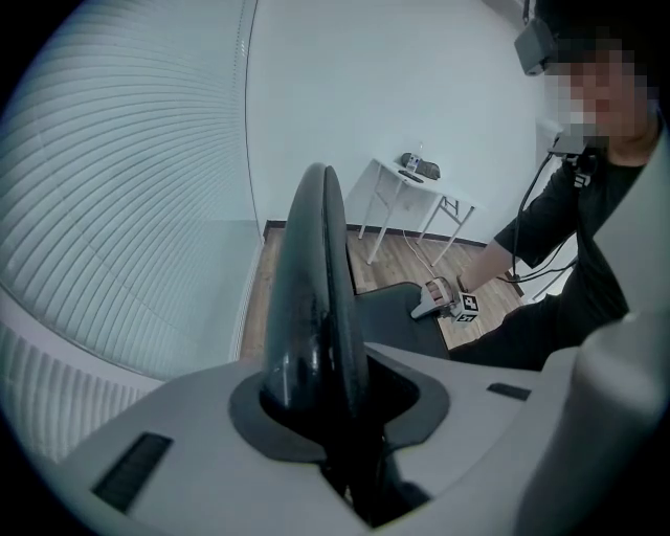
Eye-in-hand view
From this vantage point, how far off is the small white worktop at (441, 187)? 99 cm from the camera.
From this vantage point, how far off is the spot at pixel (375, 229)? 176 cm from the camera.
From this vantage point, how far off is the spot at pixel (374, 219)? 166 cm from the camera.
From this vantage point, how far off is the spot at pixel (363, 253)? 156 cm from the camera.
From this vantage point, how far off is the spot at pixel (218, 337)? 59 cm from the camera.
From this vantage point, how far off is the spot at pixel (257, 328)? 93 cm from the camera.
